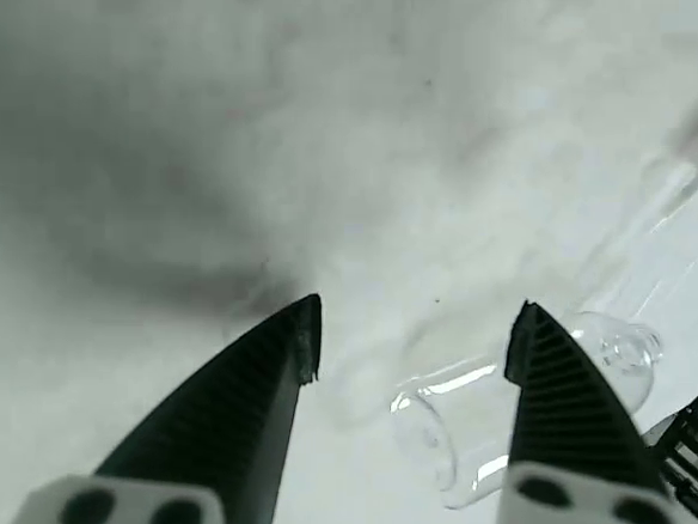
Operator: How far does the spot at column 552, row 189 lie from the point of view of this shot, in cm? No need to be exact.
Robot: 17
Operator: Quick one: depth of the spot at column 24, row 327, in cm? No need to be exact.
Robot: 11
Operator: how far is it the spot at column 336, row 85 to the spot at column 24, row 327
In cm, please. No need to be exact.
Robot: 8
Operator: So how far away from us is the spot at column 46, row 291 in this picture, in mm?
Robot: 103
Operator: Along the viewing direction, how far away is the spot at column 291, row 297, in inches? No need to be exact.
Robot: 5
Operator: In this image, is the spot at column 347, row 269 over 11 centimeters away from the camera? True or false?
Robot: true
